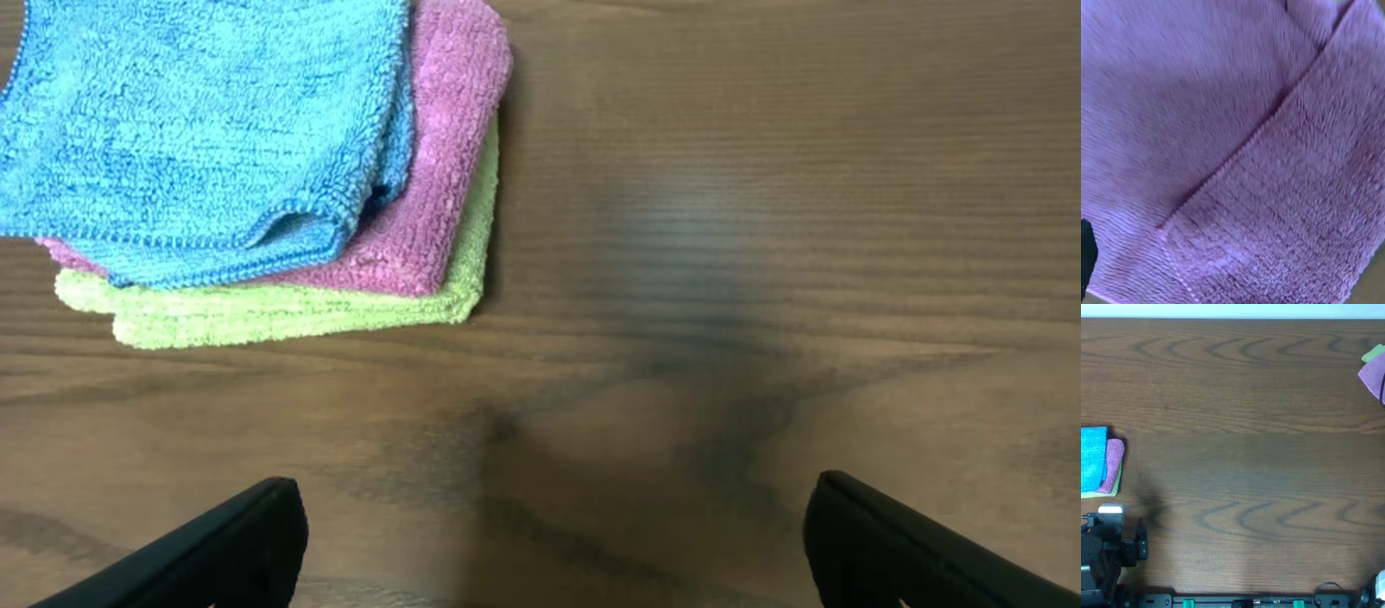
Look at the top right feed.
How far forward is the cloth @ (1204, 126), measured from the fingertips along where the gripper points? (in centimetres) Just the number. 7.1
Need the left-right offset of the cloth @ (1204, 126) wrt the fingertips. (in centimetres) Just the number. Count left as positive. 1.7
